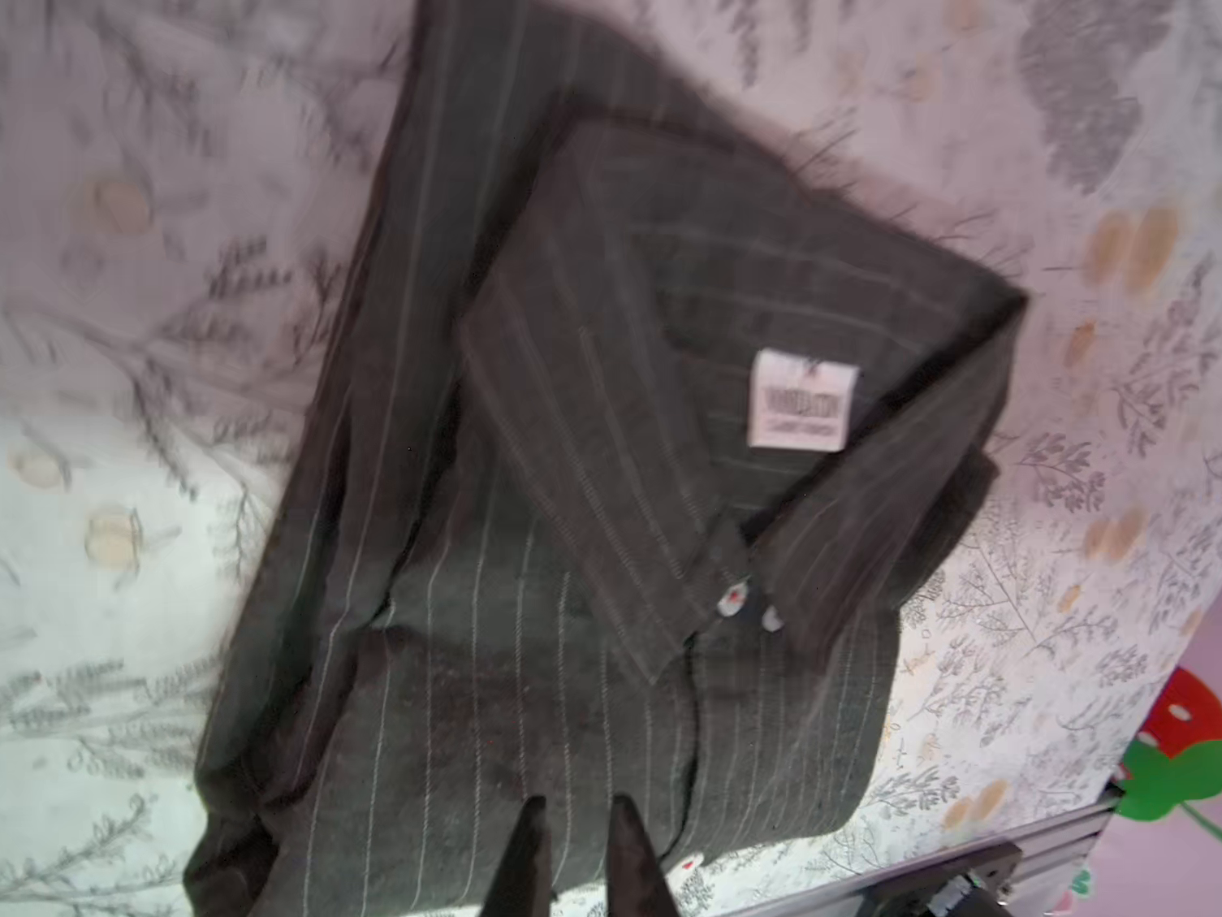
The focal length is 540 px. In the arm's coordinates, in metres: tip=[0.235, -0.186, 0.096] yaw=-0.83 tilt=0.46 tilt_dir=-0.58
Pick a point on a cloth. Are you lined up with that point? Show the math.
Cloth: pixel (487, 644)
Going straight down, the gripper lands at: (485, 651)
Error right in the picture ≈ 0.001 m
Error up in the picture ≈ 0.001 m
Picture right, in the arm's axes = (cos(yaw), sin(yaw)) = (cos(-0.83), sin(-0.83)) = (0.675, -0.738)
Picture up, in the arm's axes = (-sin(yaw), cos(yaw)) = (0.738, 0.675)
Move = error right * picture right + error up * picture up = 0.001 * (0.675, -0.738) + 0.001 * (0.738, 0.675) = (0.001, 0.000) m
New position = tip + move = (0.235, -0.186) + (0.001, 0.000) = (0.236, -0.186) m
Distance to move = sqrt(0.001^2 + 0.000^2) = 0.001 m
Lined up (within 0.02 m)? 0.001 < 0.02, so yes
